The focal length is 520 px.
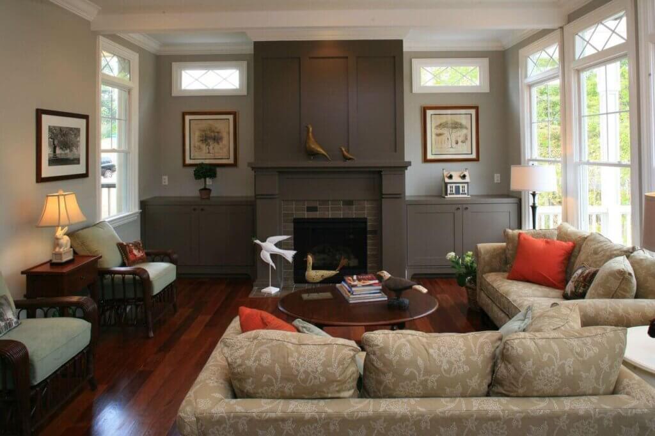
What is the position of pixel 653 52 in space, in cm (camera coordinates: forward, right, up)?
(375, 236, 120)

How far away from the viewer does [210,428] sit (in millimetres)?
1661

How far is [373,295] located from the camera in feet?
11.7

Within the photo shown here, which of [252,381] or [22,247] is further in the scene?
[22,247]

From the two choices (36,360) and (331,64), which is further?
(331,64)

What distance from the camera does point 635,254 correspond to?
3.30 meters

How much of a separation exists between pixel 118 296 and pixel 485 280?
3.10 m

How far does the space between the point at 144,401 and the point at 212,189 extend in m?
3.90

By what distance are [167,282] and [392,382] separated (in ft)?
11.1

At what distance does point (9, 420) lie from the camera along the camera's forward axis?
8.51 feet

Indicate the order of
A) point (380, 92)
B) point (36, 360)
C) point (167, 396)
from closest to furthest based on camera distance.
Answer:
1. point (36, 360)
2. point (167, 396)
3. point (380, 92)

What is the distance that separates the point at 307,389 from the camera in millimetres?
1727

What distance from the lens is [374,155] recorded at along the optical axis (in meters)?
5.74

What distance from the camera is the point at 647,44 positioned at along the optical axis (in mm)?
3773

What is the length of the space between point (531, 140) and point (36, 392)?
17.5ft

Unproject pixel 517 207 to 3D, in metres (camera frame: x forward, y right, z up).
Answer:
(6.04, 2.22, 0.12)

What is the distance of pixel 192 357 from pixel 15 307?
1.20 meters

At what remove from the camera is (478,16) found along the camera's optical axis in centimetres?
482

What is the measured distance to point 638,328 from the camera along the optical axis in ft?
8.48

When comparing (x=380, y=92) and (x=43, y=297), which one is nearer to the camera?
(x=43, y=297)

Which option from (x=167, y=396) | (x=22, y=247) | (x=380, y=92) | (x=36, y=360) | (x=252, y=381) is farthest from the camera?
(x=380, y=92)

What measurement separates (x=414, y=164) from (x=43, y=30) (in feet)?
14.0

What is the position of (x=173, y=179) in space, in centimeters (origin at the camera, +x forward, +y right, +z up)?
(669, -199, 50)
